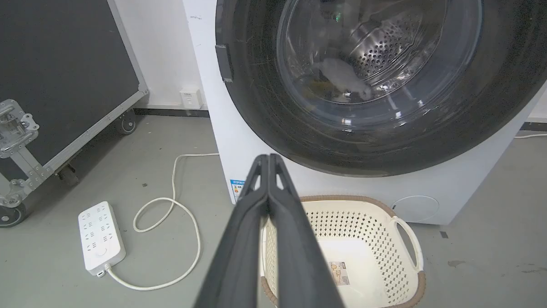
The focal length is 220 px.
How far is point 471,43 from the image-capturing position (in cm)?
31.6

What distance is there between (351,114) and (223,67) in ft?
0.868

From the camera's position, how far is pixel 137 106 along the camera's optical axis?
1.196 meters

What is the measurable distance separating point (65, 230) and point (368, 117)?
3.113ft

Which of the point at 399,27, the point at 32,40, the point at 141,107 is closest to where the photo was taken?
the point at 399,27

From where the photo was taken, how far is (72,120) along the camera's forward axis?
750 millimetres

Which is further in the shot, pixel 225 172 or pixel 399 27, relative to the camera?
pixel 225 172

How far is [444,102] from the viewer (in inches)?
14.22

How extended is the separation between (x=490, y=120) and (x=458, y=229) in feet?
1.372

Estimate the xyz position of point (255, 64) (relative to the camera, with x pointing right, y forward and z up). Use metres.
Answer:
(-0.031, 0.376, 0.154)

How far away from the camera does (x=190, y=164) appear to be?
2.916 feet

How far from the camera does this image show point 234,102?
1.376ft

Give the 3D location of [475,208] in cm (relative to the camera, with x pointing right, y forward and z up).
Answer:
(61.1, 65.6, -16.4)

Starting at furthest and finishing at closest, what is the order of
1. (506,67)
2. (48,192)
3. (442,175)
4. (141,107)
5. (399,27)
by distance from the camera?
(141,107)
(48,192)
(442,175)
(399,27)
(506,67)

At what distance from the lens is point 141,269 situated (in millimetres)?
584

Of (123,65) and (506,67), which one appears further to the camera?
(123,65)

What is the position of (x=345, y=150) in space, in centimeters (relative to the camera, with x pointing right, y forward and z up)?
(14.0, 43.4, 0.6)

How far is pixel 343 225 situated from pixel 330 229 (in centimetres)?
3.5

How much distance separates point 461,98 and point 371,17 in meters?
0.194

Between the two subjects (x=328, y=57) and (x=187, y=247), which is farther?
(x=187, y=247)

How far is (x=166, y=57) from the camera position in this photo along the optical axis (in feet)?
3.258

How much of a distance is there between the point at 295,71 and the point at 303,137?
0.127 meters

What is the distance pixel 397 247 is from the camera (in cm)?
47.0
